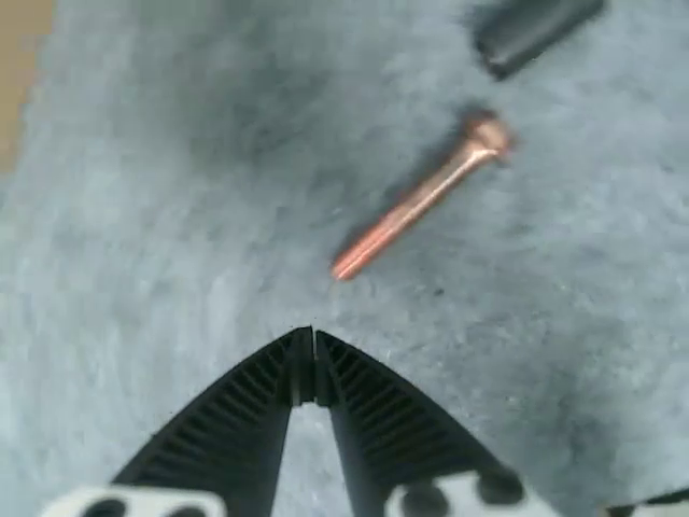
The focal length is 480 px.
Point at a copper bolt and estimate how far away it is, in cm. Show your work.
Location: (487, 140)
Edges: (358, 273), (502, 122)
Span in pixels = √((502 − 358)² + (273 − 122)²) = 209 px
Physical span ≈ 7.2 cm
Depth = focal length × physical span ÷ span in pixels = 480 × 7.2 ÷ 209 = 16.5 cm
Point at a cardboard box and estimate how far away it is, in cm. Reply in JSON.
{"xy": [25, 18], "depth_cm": 17.6}
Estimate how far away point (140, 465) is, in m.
0.082
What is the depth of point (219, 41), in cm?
17.0
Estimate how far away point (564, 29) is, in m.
0.142
